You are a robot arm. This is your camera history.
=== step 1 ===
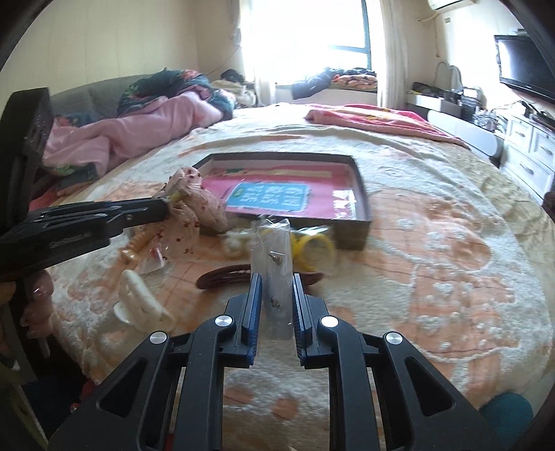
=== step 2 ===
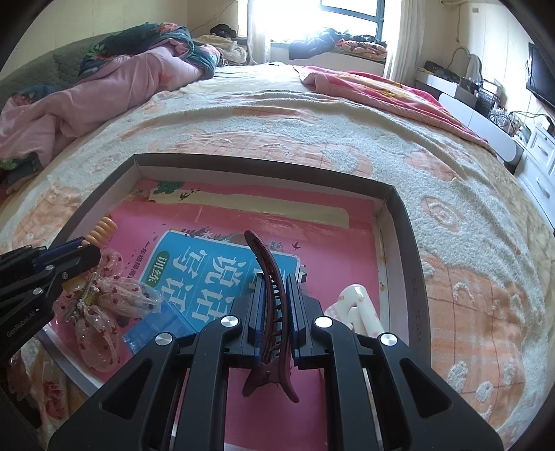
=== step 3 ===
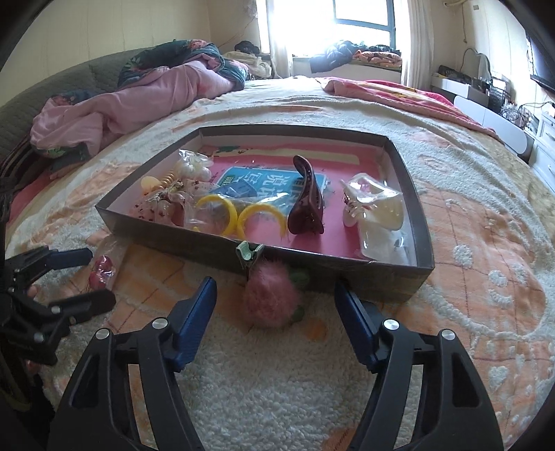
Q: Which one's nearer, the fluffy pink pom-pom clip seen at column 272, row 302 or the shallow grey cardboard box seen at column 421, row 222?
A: The fluffy pink pom-pom clip
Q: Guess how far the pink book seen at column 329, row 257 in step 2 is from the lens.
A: 0.167 m
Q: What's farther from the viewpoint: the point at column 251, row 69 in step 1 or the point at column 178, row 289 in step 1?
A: The point at column 251, row 69 in step 1
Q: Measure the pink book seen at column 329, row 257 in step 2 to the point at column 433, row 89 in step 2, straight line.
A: 2.619 m
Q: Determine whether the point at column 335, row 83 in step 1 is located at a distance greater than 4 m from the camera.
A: No
